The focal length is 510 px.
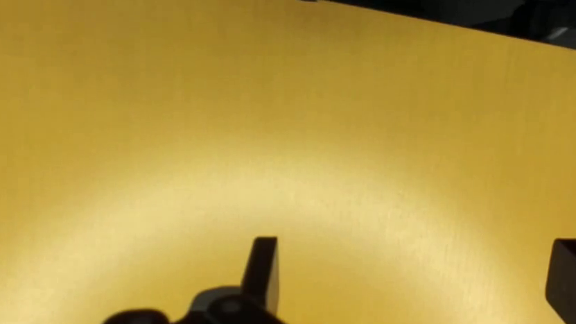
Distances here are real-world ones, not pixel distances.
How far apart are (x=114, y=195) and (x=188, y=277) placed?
0.090m

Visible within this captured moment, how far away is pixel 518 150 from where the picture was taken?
0.433 metres

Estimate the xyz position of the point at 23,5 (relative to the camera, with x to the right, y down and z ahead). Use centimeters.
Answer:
(-18.8, -11.1, 38.3)

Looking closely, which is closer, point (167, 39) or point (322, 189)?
point (167, 39)

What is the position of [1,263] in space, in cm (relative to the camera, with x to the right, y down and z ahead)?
(-22.8, 8.2, 41.8)

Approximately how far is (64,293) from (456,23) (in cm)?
39.0

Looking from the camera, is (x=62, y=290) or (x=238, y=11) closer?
(x=238, y=11)

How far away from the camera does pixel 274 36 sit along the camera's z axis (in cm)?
40.0

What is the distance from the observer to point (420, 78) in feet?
1.364

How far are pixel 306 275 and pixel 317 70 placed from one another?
0.175 m

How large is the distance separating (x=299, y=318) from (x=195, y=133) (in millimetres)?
186

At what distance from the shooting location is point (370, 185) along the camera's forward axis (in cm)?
42.9

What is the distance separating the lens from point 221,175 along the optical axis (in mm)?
417

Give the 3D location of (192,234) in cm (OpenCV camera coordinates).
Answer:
(-7.9, 6.1, 42.5)

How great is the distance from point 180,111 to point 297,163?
10.1 centimetres

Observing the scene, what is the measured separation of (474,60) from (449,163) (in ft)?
0.289

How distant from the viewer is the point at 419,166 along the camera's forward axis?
0.430 m

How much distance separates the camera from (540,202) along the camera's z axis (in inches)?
17.44

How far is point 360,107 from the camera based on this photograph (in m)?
0.416

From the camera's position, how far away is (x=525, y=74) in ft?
1.383
